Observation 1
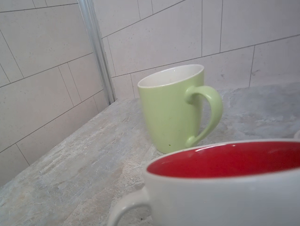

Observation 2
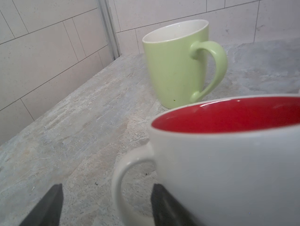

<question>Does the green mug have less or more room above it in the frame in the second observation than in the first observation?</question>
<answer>less</answer>
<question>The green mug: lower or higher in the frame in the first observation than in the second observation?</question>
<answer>lower</answer>
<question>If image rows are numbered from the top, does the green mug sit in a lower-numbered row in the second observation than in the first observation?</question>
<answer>yes</answer>
